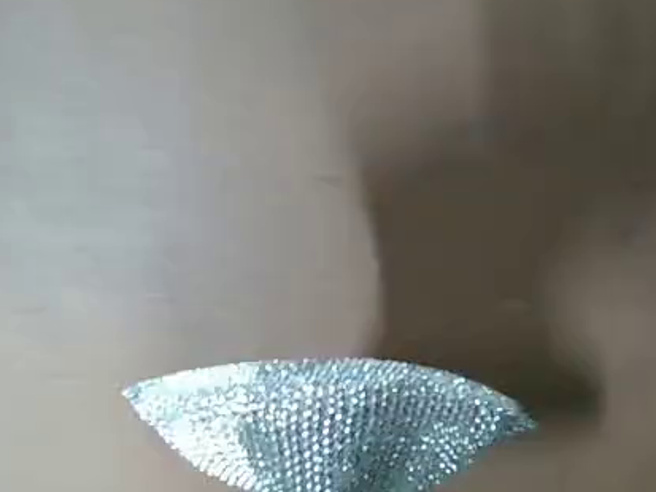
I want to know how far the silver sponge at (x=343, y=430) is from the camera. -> 11.8 centimetres.
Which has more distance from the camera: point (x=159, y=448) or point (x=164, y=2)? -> Point (x=159, y=448).
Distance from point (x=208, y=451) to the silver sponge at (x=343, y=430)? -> 2.9 centimetres.
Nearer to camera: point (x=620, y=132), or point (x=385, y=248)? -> Point (x=620, y=132).
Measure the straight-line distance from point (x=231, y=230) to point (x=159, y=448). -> 10.4 centimetres.
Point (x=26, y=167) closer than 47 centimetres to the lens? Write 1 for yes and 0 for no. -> 1
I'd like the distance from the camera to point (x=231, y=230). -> 18.8 centimetres.
